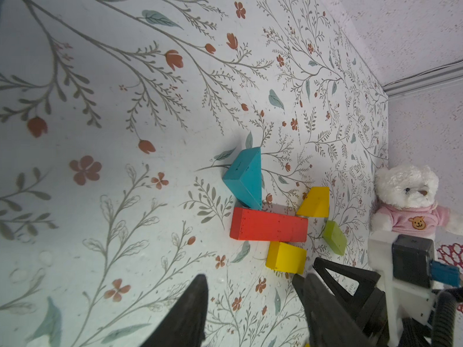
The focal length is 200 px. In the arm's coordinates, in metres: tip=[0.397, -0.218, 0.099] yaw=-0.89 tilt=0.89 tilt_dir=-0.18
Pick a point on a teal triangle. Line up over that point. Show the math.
Teal triangle: at (245, 175)
Going straight down, the gripper lands at: (180, 243)
Offset right in the image ≈ 0.043 m
Offset up in the image ≈ 0.054 m
Image right, in the arm's axes = (cos(yaw), sin(yaw)) = (cos(-0.89), sin(-0.89)) = (0.629, -0.777)
Image up, in the arm's axes = (-sin(yaw), cos(yaw)) = (0.777, 0.629)
Move = offset right · image right + offset up · image up = 0.043 · (0.629, -0.777) + 0.054 · (0.777, 0.629) = (0.069, 0.001) m
New position = tip + move = (0.397, -0.218) + (0.069, 0.001) = (0.466, -0.217) m
Distance to move = √(0.069² + 0.001²) = 0.069 m
Lined up to begin with (within 0.02 m)? 0.069 ≥ 0.02, so no
